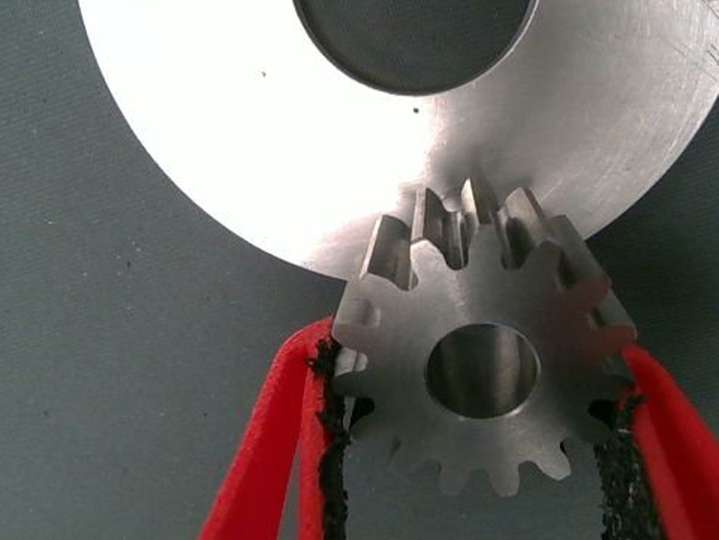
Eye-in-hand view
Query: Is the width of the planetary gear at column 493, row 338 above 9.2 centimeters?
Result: No.
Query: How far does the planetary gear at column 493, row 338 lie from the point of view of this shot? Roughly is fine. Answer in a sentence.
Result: Along the camera's viewing axis, the planetary gear at column 493, row 338 is 3 inches out.
